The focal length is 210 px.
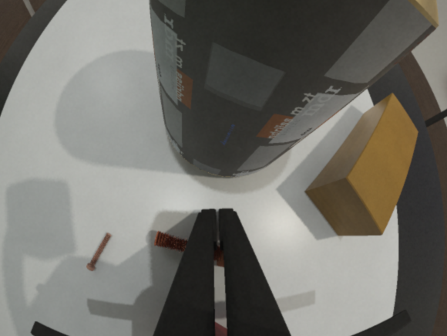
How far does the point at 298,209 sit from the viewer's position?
0.114 meters

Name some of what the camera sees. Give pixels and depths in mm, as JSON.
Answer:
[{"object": "bolt", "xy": [98, 252], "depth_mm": 84}, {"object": "block", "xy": [366, 171], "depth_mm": 86}, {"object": "can", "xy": [272, 62], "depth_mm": 31}]

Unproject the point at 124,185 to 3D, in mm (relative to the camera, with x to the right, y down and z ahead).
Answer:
(-52, 9, 100)

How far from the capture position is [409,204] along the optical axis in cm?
14.0

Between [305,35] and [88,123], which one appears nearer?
[305,35]

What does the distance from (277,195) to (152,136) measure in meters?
0.079

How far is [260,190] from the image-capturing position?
113 millimetres

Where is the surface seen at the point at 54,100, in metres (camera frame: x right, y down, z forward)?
(-0.117, -0.048, 0.103)

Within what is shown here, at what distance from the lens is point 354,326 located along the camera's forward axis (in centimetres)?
9.8

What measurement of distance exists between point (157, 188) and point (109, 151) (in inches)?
1.43

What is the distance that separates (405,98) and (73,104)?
14.11 inches

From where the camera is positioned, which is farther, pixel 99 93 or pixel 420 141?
pixel 420 141

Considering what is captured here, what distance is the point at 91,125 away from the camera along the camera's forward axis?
0.104m

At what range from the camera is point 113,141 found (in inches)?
4.12

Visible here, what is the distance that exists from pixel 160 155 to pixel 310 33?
0.319 feet

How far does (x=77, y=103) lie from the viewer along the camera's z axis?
4.17 inches

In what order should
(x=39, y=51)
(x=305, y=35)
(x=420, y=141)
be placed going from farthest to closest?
(x=420, y=141)
(x=39, y=51)
(x=305, y=35)

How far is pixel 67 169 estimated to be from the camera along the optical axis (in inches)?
3.73
